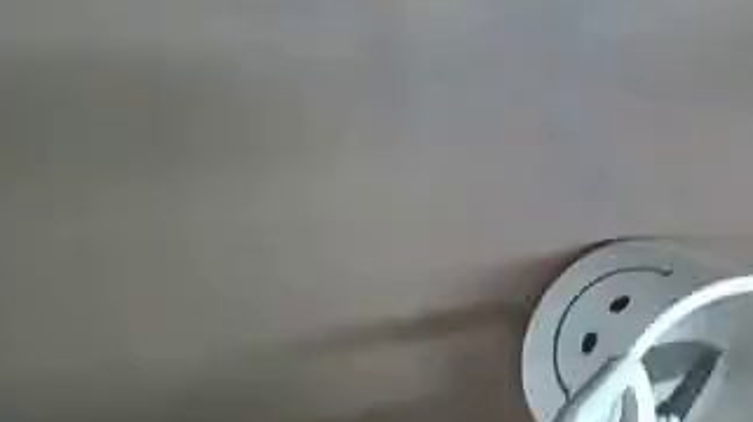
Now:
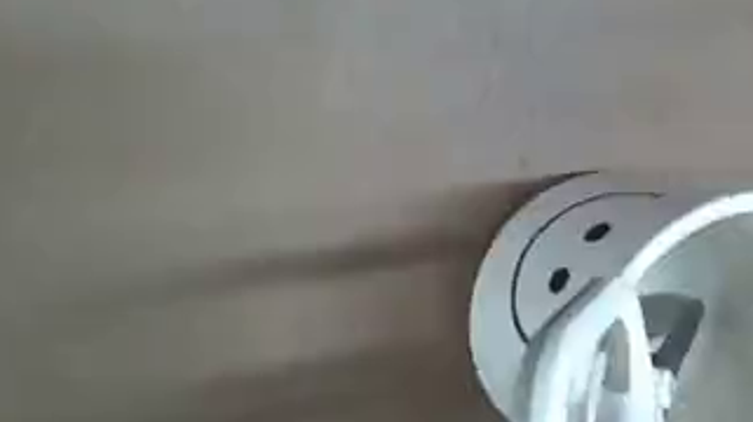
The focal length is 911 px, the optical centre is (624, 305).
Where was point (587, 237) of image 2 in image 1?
[612, 308]
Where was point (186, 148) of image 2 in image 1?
[293, 237]
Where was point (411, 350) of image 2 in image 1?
[472, 395]
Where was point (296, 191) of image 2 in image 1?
[379, 267]
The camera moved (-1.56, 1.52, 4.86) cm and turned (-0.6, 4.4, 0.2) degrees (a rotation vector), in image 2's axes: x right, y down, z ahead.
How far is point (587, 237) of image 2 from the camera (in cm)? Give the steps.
In image 1: (612, 308)
Lens distortion: small
Without the rotation = (612, 308) rotated by (0.6, -4.4, -0.2) degrees = (542, 299)
Shift in y = 299 - 237 = 62 px
Pixels from centre = 299 - 305 = -6 px
Depth = (focal length * move down - pixels from centre * move ahead) / shift = (911 * 1.52 - (-6) * 4.86) / 62 = (1384.72 - (-29.16)) / 62 = 1413.88 / 62 = 22.8 cm
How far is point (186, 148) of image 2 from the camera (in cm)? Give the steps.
In image 1: (293, 237)
Lens distortion: small
Without the rotation = (293, 237) rotated by (0.6, -4.4, -0.2) degrees = (211, 226)
Shift in y = 226 - 148 = 78 px
Pixels from centre = 226 - 305 = -79 px
Depth = (focal length * move down - pixels from centre * move ahead) / shift = (911 * 1.52 - (-79) * 4.86) / 78 = (1384.72 - (-383.94)) / 78 = 1768.66 / 78 = 22.7 cm
